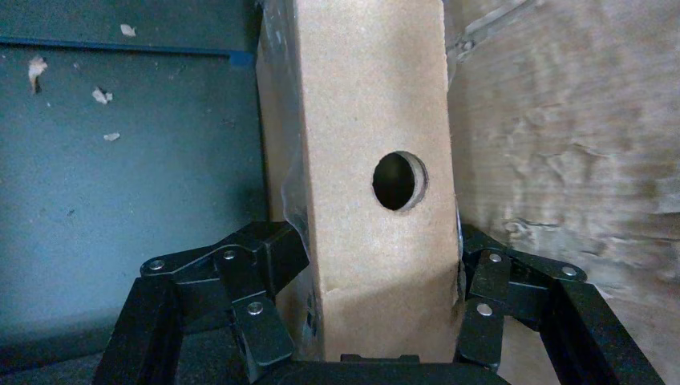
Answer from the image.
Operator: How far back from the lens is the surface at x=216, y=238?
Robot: It's 235 mm away.
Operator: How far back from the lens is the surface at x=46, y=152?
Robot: It's 196 mm away.
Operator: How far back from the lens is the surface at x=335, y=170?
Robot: It's 110 mm away.
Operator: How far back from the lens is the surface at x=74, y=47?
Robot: It's 196 mm away.
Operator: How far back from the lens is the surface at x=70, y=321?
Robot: It's 207 mm away.
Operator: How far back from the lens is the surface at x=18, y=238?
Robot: It's 194 mm away.
